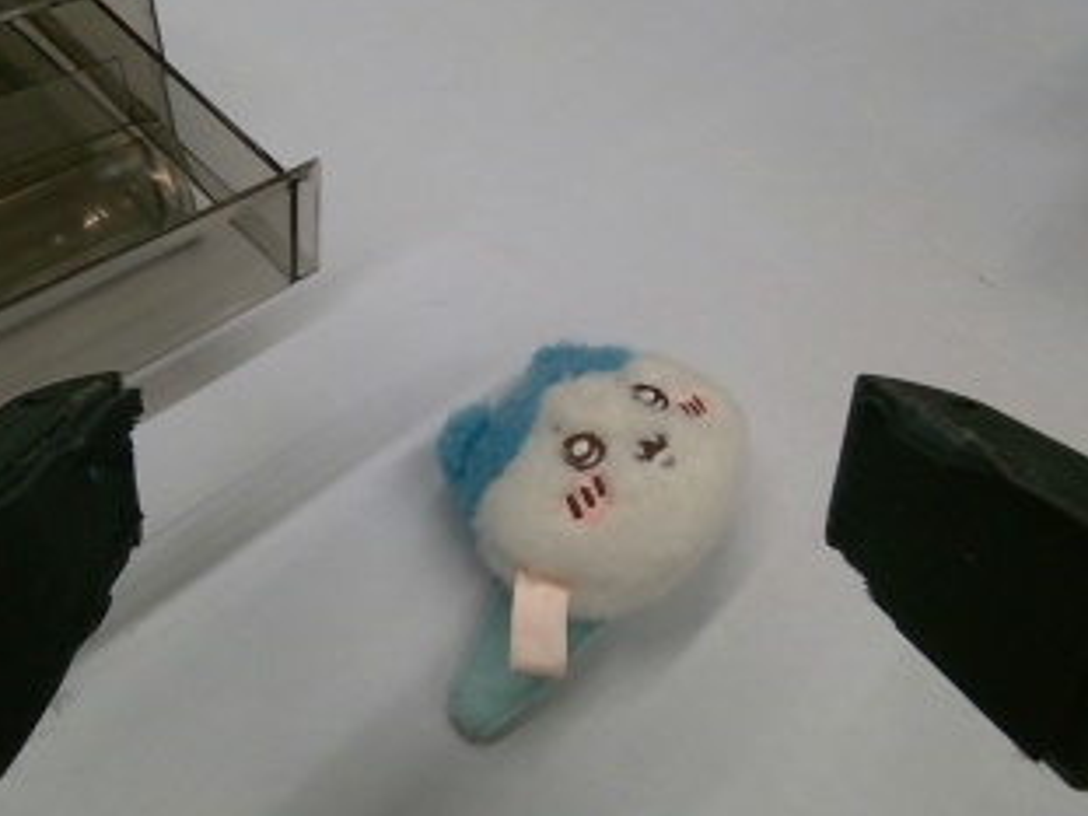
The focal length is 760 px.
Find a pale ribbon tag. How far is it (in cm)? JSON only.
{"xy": [540, 597], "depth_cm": 14.0}
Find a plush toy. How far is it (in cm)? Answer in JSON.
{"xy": [589, 464], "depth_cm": 14.5}
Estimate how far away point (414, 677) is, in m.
0.149
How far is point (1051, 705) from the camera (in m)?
0.067
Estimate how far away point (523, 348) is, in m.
0.202
